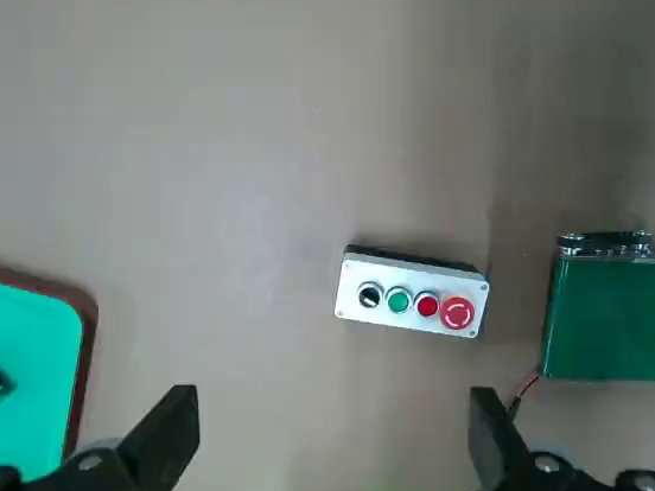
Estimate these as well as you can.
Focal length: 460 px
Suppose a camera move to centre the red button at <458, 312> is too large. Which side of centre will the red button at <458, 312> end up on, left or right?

Left.

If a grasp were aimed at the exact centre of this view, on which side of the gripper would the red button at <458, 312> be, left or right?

Right.

